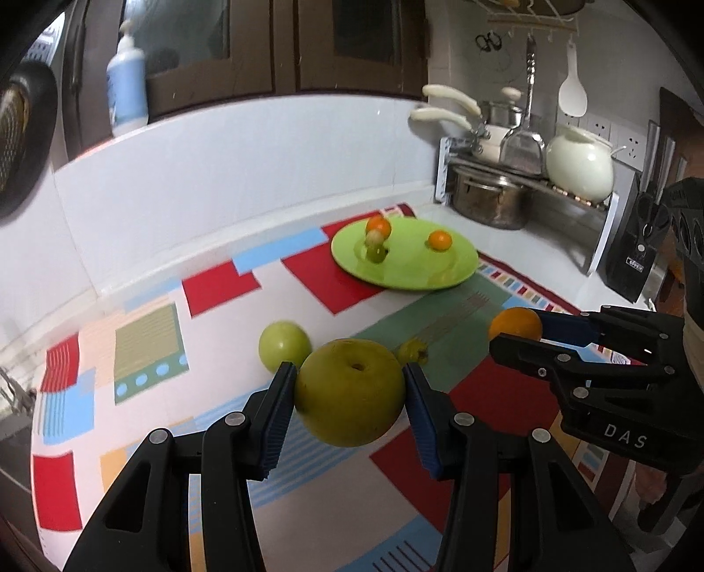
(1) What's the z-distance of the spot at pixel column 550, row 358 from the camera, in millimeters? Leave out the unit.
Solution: 103
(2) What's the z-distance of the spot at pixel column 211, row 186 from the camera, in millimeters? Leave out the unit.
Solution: 328
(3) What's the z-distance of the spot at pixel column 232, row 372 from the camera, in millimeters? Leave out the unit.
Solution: 240
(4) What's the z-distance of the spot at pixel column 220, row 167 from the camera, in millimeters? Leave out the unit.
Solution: 321
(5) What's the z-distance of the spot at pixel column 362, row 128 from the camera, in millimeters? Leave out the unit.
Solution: 419
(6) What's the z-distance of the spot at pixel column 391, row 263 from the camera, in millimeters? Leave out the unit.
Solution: 379
